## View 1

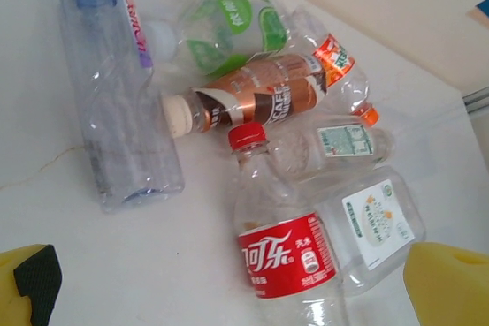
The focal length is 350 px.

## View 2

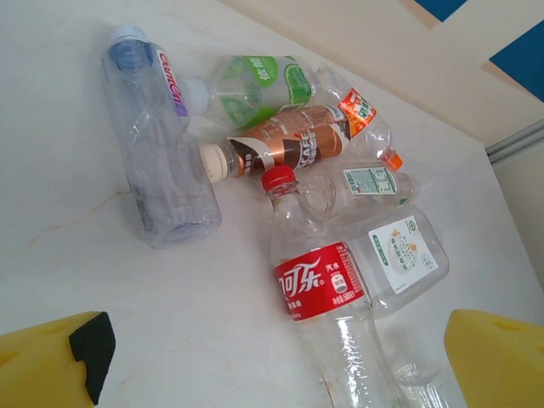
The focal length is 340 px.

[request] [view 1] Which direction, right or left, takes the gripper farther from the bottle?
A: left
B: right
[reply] B
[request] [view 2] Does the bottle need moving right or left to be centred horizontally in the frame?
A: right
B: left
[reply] A
